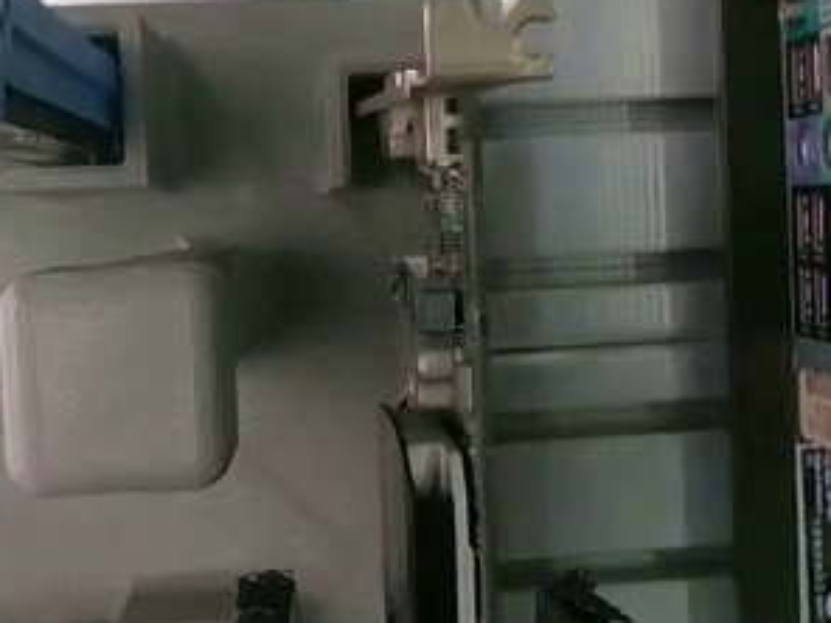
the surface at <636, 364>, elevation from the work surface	0.0 cm.
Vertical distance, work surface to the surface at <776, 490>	1.7 cm.
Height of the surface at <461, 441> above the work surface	8.1 cm.
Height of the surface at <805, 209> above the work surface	2.9 cm.
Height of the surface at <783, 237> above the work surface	2.0 cm.
